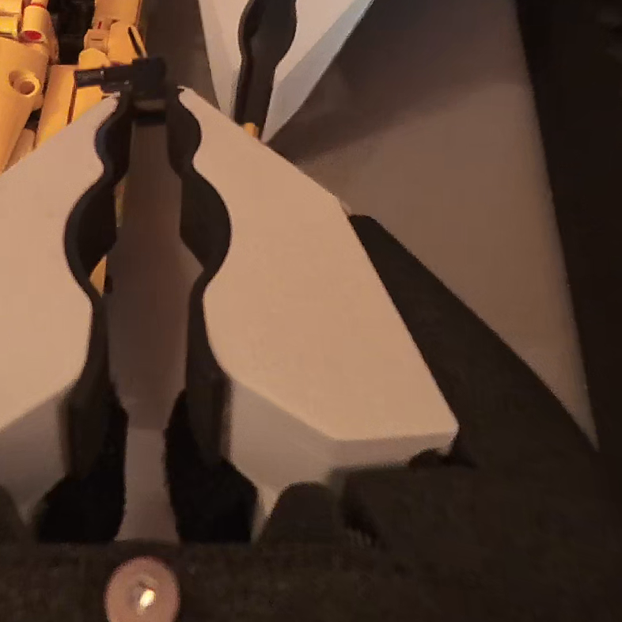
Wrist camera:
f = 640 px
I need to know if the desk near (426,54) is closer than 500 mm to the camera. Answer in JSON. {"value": true}
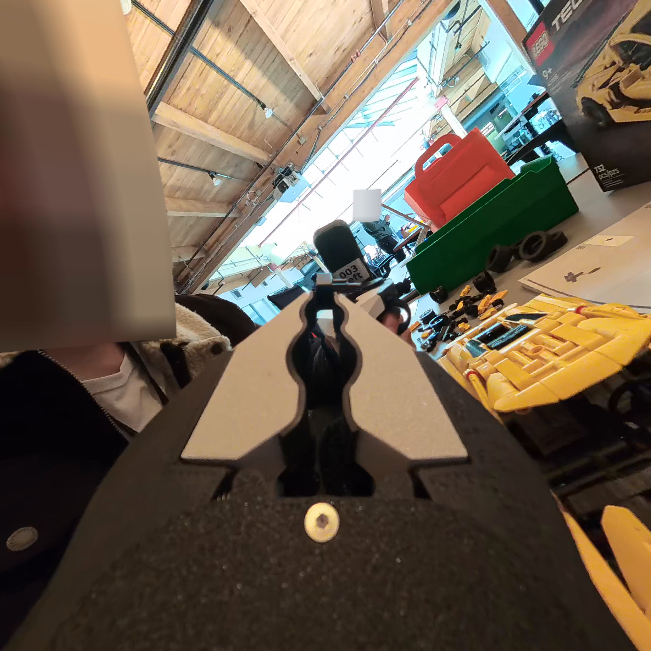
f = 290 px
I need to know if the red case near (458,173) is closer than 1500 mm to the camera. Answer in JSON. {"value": true}
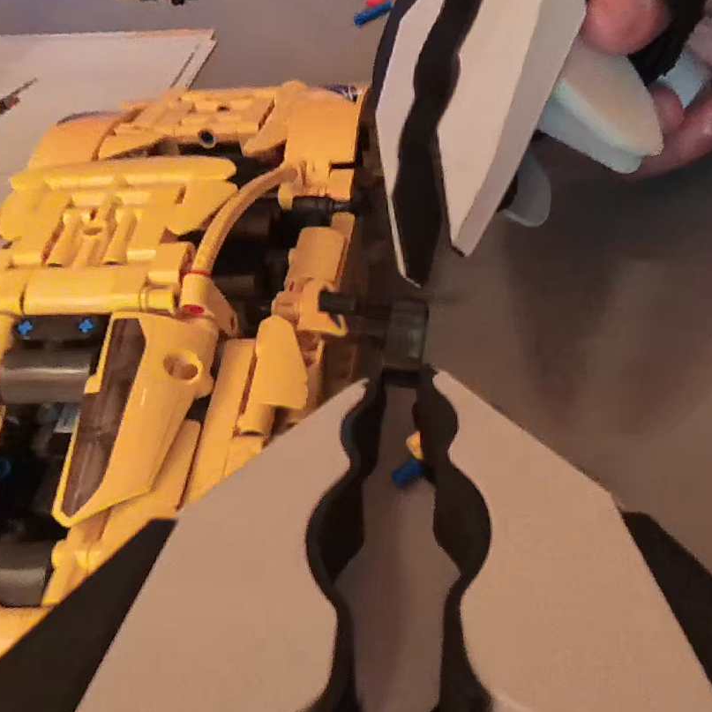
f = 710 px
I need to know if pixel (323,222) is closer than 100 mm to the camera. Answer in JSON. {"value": false}
